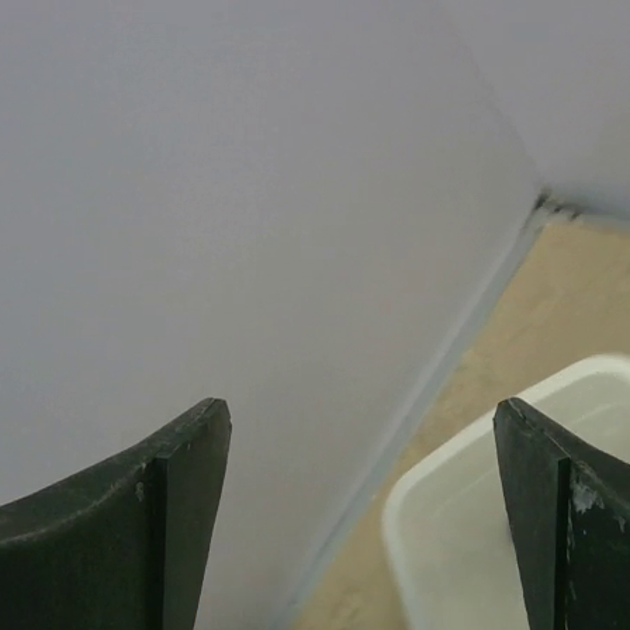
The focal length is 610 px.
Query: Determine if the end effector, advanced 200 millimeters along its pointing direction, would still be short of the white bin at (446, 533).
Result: No
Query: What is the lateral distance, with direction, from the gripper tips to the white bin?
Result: 67 millimeters to the right
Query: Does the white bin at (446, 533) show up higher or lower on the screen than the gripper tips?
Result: Lower
